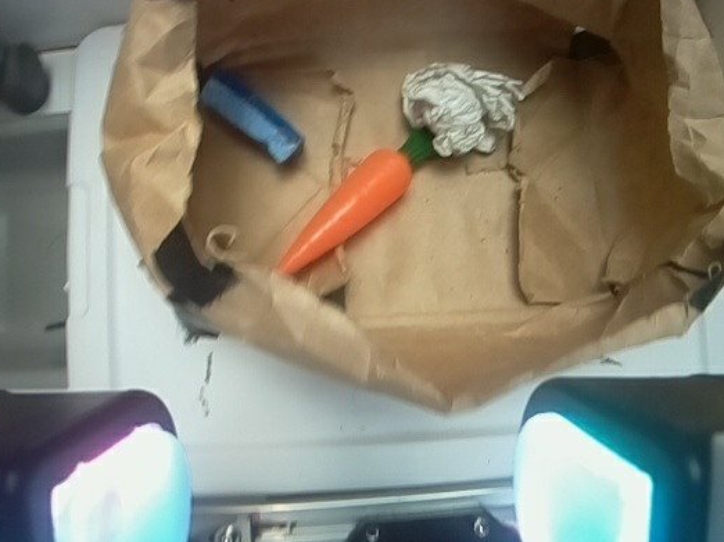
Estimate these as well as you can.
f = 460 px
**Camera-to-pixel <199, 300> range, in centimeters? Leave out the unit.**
15.9

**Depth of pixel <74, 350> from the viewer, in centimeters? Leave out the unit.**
26.2

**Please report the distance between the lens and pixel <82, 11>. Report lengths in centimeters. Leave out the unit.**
26.0

